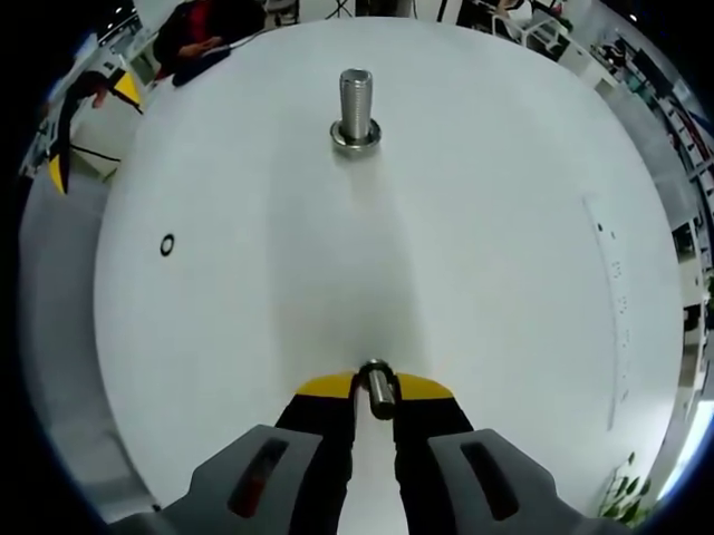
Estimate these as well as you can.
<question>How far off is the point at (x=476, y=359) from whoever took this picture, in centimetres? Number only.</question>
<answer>13.4</answer>
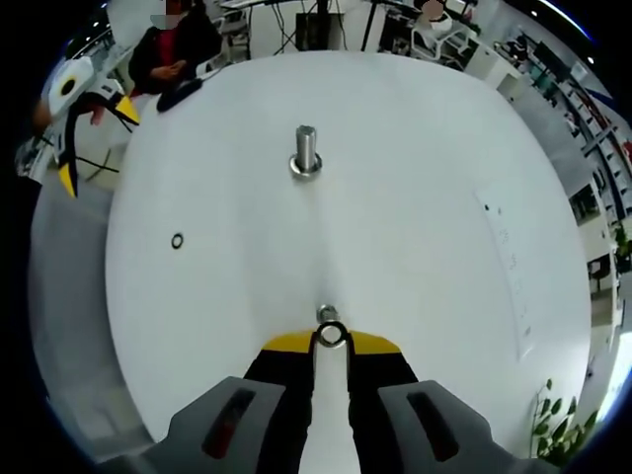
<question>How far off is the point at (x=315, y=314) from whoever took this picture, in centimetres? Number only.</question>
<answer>19.2</answer>
